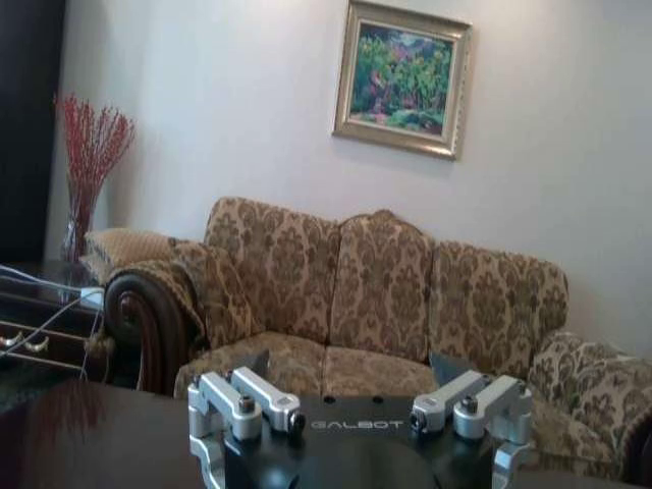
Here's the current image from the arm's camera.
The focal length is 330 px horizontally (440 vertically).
Q: Depth check: which is nearer the camera, the spot at (x=115, y=106) or the spot at (x=538, y=351)? Answer in a sentence.
A: Of the spot at (x=115, y=106) and the spot at (x=538, y=351), the lower depth value goes to the spot at (x=538, y=351).
Q: Depth to the spot at (x=292, y=51), please. (Unit: metres) Answer in a sentence.
A: Relative to the camera, the spot at (x=292, y=51) sits at a depth of 2.12 meters.
Q: What's the camera's distance to the spot at (x=75, y=159), in metres? Answer in a sentence.
A: The spot at (x=75, y=159) sits 1.89 meters from the camera.
Q: I'd like to know which is nearer the camera: the spot at (x=395, y=336) or the spot at (x=316, y=104). Answer in a sentence.
A: Of the spot at (x=316, y=104) and the spot at (x=395, y=336), the one nearer the lens is the spot at (x=395, y=336).
Q: Calculate the distance from the spot at (x=316, y=104) to the spot at (x=538, y=351). (Unit: metres) Answer in a sentence.
A: The distance from the spot at (x=316, y=104) to the spot at (x=538, y=351) is 1.66 meters.
Q: Tell me how far into the scene the spot at (x=431, y=252) sits, measured from the camera. (Unit: metres) Answer in a sentence.
A: The distance from the camera to the spot at (x=431, y=252) comes out to 1.87 meters.
Q: The spot at (x=292, y=51) is how far from the spot at (x=75, y=159), in metres? Answer in a sentence.
A: The real-world distance between the spot at (x=75, y=159) and the spot at (x=292, y=51) is approximately 1.37 meters.
